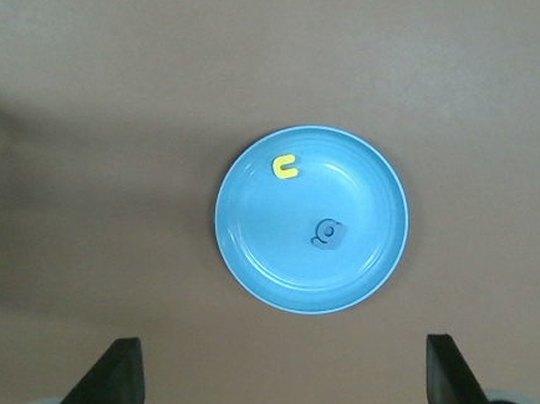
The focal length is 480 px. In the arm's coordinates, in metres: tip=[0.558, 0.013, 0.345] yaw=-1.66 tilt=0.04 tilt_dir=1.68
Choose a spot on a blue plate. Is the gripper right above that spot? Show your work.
Blue plate: pixel (259, 252)
Going straight down, the gripper lands at: (315, 183)
Error right in the picture ≈ -0.061 m
Error up in the picture ≈ -0.073 m
Picture right, in the arm's axes = (cos(yaw), sin(yaw)) = (cos(-1.66), sin(-1.66)) = (-0.089, -0.996)
Picture up, in the arm's axes = (-sin(yaw), cos(yaw)) = (0.996, -0.089)
Move = error right × picture right + error up × picture up = -0.061 × (-0.089, -0.996) + (-0.073) × (0.996, -0.089) = (-0.067, 0.067) m
Target = tip + move = (0.558, 0.013) + (-0.067, 0.067) = (0.491, 0.080) m
Length of the move = √((-0.067)² + 0.067²) = 0.095 m
Lined up (within 0.02 m)? 0.095 ≥ 0.02, so no
